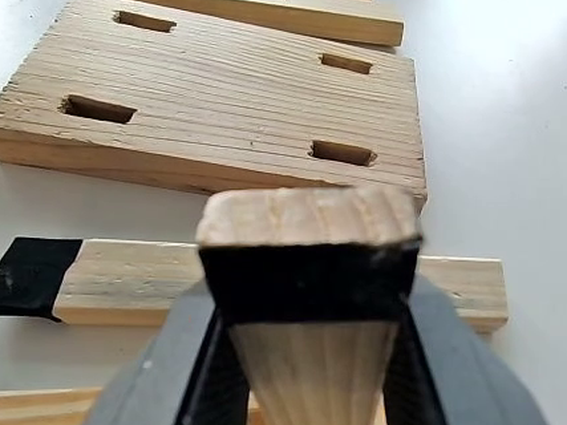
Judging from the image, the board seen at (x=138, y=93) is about 0.231 metres long.
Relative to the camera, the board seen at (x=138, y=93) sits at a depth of 0.228 metres.
